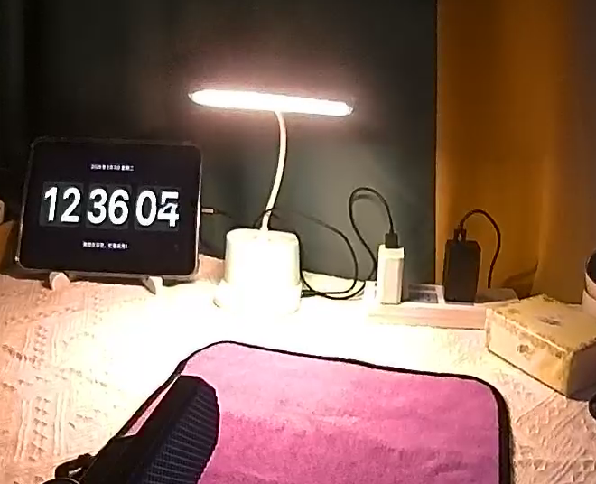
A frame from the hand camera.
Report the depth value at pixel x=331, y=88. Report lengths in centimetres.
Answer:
Looks like 65.6 centimetres.
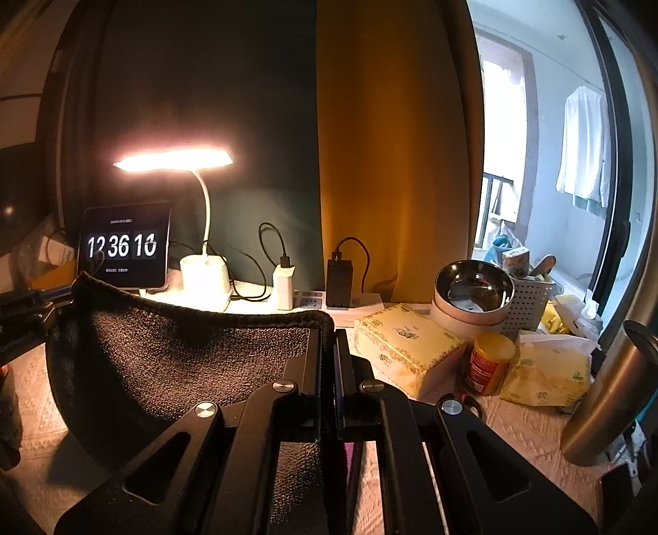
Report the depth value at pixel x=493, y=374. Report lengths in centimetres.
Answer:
Looks like 23.0 centimetres.
